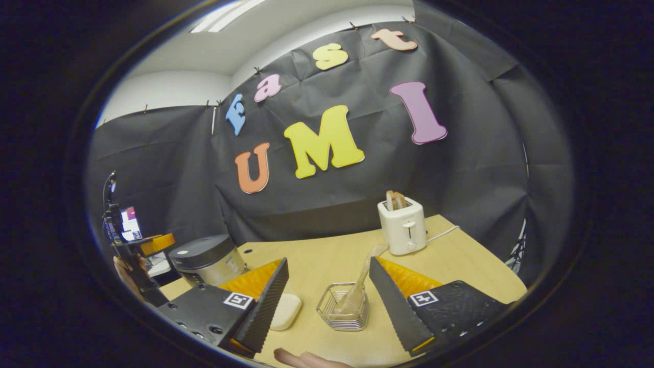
- What is the distance between the point at (453, 203) and the point at (292, 295), measured point to point (cm)? Format: JSON
- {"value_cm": 70.7}
- Of the two, the point at (292, 295) and the point at (310, 169), which is closest to the camera? Format: JSON
- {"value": "point at (292, 295)"}
- Which one is deeper in the image, the point at (189, 232) or the point at (447, 234)? Format: JSON
- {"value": "point at (189, 232)"}
- Give me the range from the camera to the point at (231, 140). (in cm) Format: JSON
- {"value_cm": 99.1}
